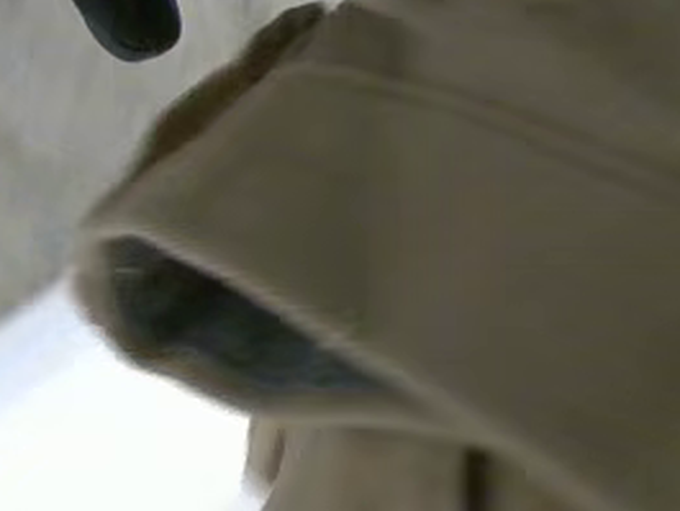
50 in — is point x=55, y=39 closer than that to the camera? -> Yep
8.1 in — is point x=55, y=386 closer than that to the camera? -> Nope
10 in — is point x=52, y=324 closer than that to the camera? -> Nope
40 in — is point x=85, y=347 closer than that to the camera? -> Yep
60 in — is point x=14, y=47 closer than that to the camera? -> Yep
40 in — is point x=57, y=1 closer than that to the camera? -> Yep
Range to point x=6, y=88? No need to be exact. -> 24 in
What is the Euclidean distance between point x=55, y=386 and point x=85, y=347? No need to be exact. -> 1 in
